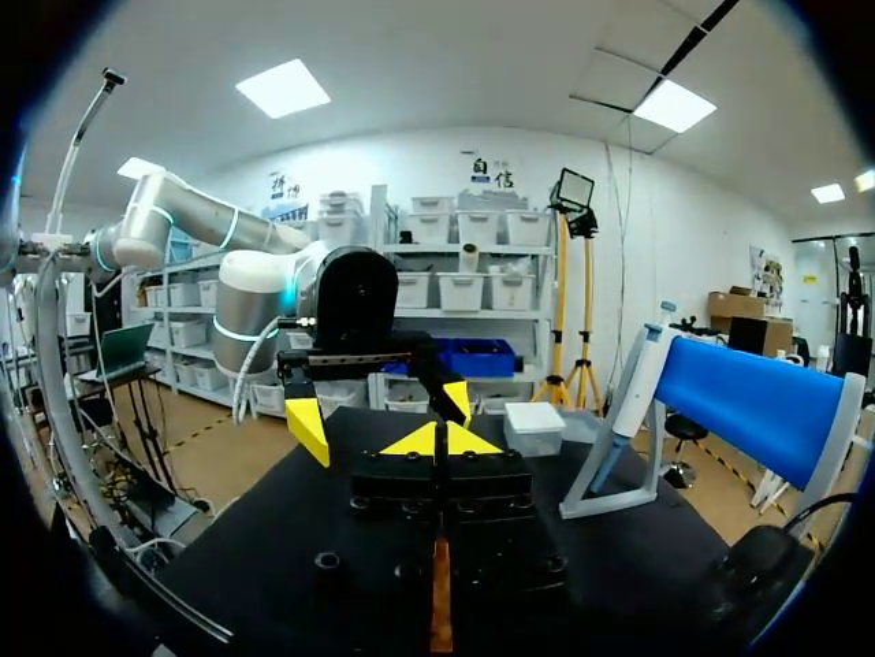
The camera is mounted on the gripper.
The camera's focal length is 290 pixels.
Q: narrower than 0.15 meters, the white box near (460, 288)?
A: no
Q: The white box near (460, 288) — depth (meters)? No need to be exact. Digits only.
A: 1.7
